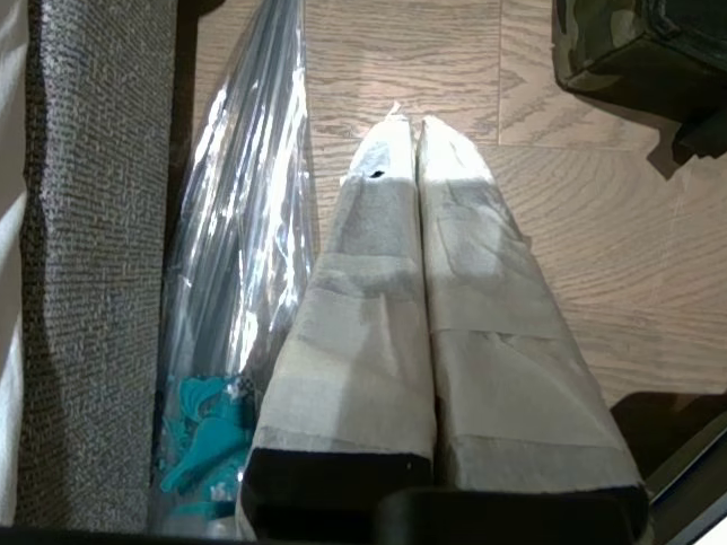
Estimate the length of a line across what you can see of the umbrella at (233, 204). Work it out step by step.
Physical span ≈ 11.1 cm
Edge pixels: (184, 194), (316, 222)
Apparent span = √((316 - 184)² + (222 - 194)²) = 135 px
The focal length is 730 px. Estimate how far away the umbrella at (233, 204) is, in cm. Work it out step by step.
Depth = focal length · physical span / apparent span = 730 · 11.1 / 135 = 60.0 cm
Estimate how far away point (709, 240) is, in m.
0.628
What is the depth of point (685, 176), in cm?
63.2
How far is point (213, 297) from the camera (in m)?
0.564
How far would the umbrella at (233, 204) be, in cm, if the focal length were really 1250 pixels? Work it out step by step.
Depth = focal length · physical span / apparent span = 1250 · 11.1 / 135 = 102.8 cm
